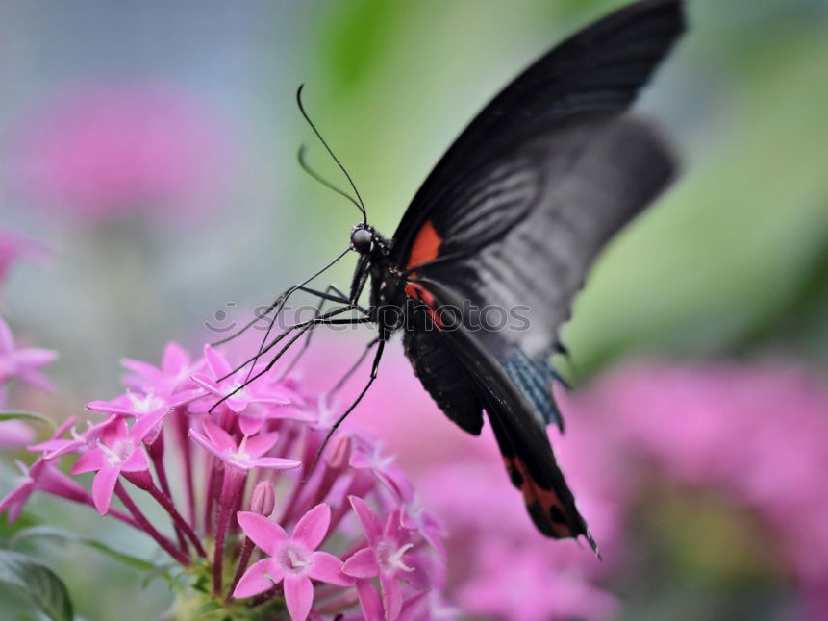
Input: From the camera, how far is the dark green leaf at (81, 540), in cm? Answer in a sentence.
Output: The distance from the camera to the dark green leaf at (81, 540) is 20.6 cm.
Input: Which lies at a shorter distance from the camera: the pink flower at (120, 153) or the pink flower cluster at (257, 498)? Answer in a sentence.
Output: Between the pink flower cluster at (257, 498) and the pink flower at (120, 153), the nearer to the camera turns out to be the pink flower cluster.
